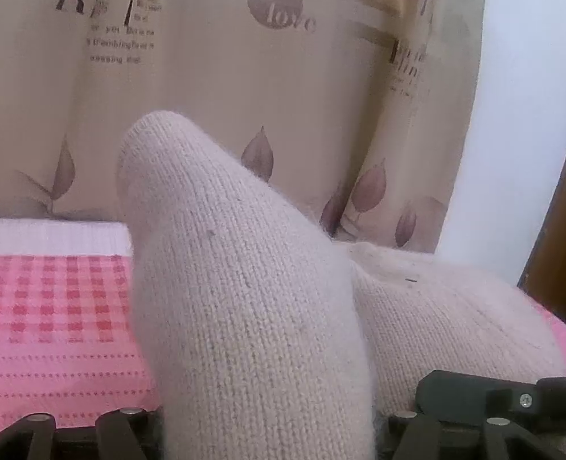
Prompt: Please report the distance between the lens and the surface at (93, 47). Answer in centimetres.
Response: It's about 40.0 centimetres away.

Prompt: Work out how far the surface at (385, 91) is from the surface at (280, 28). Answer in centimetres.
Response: Close to 17.9 centimetres.

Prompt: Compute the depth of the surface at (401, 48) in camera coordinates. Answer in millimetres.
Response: The surface at (401, 48) sits about 561 millimetres away.

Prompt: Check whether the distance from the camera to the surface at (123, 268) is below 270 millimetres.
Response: No.

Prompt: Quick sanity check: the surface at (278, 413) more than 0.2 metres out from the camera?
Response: No.

